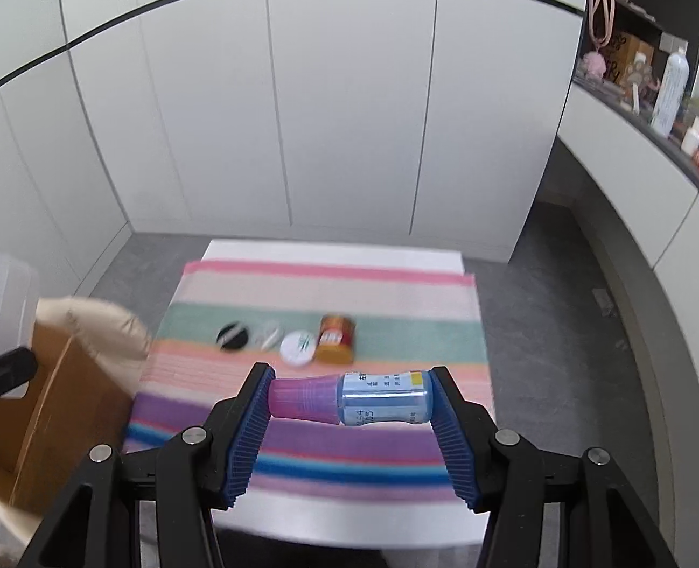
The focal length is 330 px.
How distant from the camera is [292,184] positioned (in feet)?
3.827

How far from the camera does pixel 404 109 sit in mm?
901

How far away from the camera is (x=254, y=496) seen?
1.207 feet

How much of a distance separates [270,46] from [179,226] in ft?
3.085

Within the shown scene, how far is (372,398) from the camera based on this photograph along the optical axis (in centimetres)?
9.9

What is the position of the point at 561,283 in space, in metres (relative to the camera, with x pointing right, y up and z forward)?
(0.915, 0.005, 1.225)

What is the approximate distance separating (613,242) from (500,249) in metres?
0.651

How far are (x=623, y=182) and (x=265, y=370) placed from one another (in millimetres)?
813

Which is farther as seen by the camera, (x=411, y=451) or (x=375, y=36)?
(x=375, y=36)

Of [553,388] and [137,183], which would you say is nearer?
[553,388]

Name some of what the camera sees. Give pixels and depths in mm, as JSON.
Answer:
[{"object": "small bottle", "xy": [353, 397], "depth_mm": 99}, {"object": "white round lid", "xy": [298, 348], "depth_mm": 507}, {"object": "black disc", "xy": [232, 337], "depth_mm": 519}, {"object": "orange jar", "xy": [335, 339], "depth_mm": 474}, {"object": "striped cloth", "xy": [344, 290], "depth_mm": 605}]

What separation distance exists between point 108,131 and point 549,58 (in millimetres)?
1633

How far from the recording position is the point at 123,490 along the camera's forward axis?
0.169ft

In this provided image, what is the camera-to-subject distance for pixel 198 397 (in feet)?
1.514

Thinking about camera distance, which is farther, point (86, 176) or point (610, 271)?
point (610, 271)

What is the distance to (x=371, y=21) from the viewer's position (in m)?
0.704

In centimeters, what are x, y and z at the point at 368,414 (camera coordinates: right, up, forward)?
(0.6, -4.2, 10.1)

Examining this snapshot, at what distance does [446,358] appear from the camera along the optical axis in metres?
0.513
